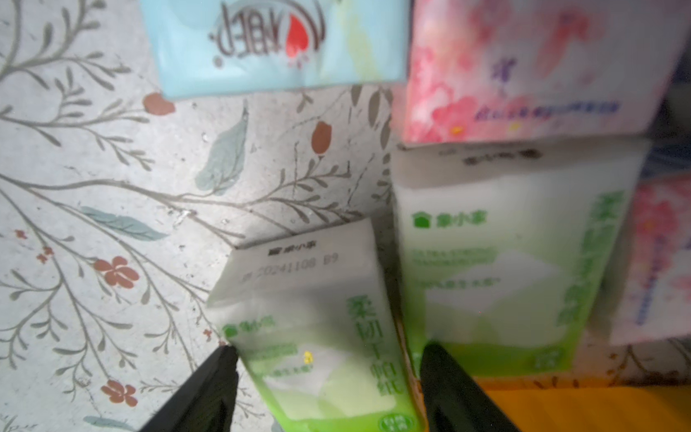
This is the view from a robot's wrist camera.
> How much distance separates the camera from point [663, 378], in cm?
14.9 centimetres.
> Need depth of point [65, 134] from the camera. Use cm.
8.4 centimetres.
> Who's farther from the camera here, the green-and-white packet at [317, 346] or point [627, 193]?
The green-and-white packet at [317, 346].
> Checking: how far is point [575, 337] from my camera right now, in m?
0.088 metres.
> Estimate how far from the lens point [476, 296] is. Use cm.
8.0 centimetres.
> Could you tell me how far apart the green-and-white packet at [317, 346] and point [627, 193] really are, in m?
0.087 metres.
